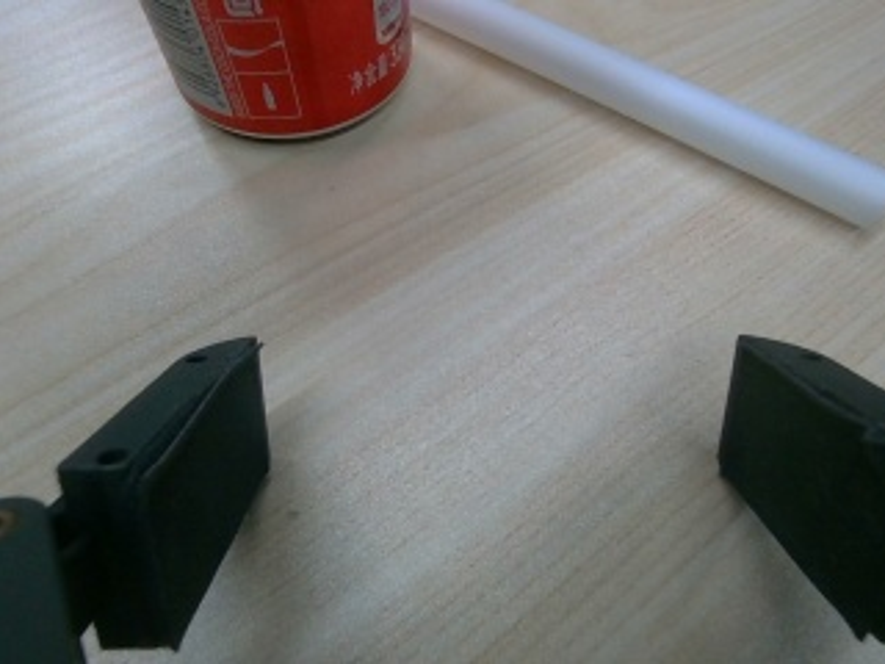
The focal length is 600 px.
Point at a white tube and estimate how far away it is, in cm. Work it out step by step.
Location: (847, 186)
Endpoints: (642, 123), (664, 73)
Size in pixels = √((664 - 642)² + (123 - 73)²) = 55 px
Real size ≈ 1.2 cm
Distance = focal length × real size / size in pixels = 600 × 1.2 / 55 = 13.1 cm
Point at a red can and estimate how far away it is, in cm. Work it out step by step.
Location: (286, 65)
Endpoints: (170, 69), (407, 69)
Size in pixels = 407 - 170 = 237 px
Real size ≈ 5.1 cm
Distance = focal length × real size / size in pixels = 600 × 5.1 / 237 = 12.9 cm
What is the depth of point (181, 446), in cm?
6.5
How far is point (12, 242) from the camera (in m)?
0.12
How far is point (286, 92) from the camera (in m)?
0.12
